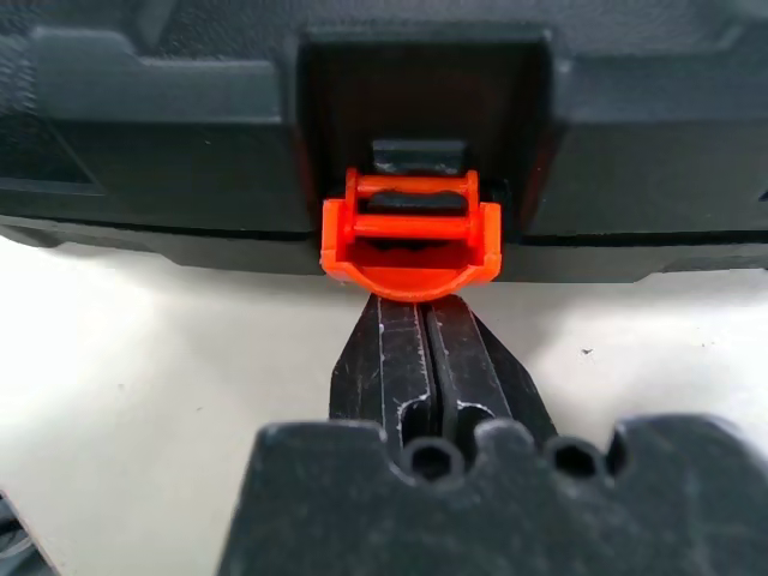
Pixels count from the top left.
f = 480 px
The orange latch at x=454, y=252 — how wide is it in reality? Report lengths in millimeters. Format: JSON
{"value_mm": 27}

